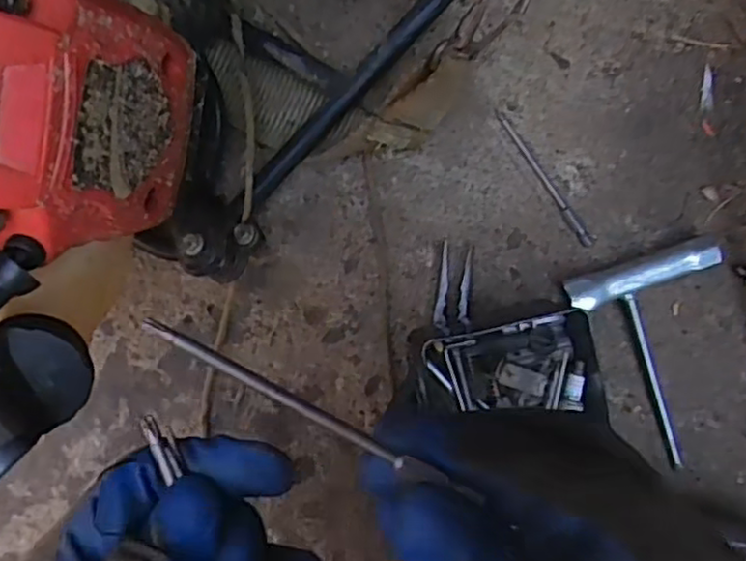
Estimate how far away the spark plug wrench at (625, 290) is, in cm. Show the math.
Edges: (676, 244), (674, 468)
Real size across the line of sight ≈ 13.4 cm
Size in the image = √((676 - 674)² + (468 - 244)²) = 224 px
Focal length ≈ 690 px
Distance from the camera = focal length · real size / size in the image = 690 · 13.4 / 224 = 41.3 cm
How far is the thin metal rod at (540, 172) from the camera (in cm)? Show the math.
Edges: (495, 112), (590, 245)
Real size across the line of sight ≈ 9.9 cm
Size in the image = √((590 - 495)² + (245 - 112)²) = 163 px
Distance from the camera = focal length · real size / size in the image = 690 · 9.9 / 163 = 41.9 cm
